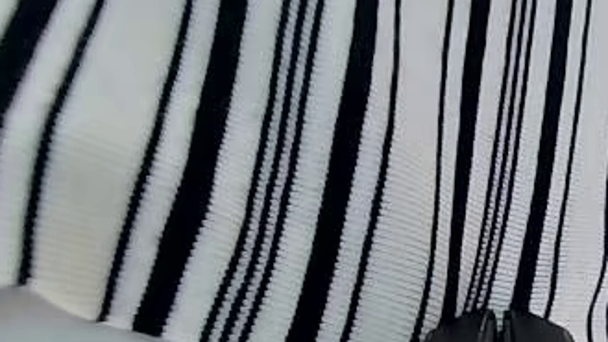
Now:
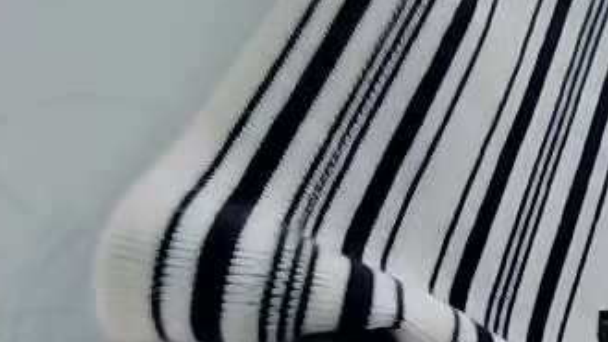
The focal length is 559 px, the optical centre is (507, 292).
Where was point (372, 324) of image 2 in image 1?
moved
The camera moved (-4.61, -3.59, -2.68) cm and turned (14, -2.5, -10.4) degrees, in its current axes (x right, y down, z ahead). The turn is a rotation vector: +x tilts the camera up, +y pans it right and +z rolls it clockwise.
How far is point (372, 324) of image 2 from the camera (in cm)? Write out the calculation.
Same point in image 1: it moved, so can't triangulate
Depth ≈ 7.9 cm
